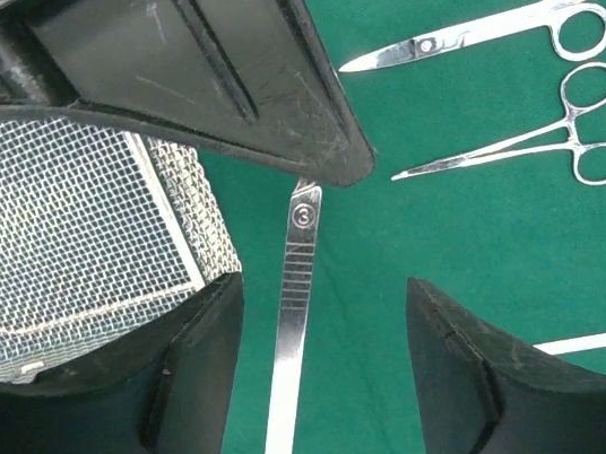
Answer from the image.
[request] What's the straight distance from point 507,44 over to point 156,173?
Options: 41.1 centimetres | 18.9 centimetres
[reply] 18.9 centimetres
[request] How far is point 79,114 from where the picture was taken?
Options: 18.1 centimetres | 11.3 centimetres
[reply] 11.3 centimetres
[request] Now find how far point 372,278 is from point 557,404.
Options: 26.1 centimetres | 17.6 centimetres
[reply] 26.1 centimetres
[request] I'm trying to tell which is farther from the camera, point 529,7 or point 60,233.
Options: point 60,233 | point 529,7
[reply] point 60,233
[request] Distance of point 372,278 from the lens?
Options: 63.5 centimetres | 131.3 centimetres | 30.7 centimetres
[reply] 30.7 centimetres
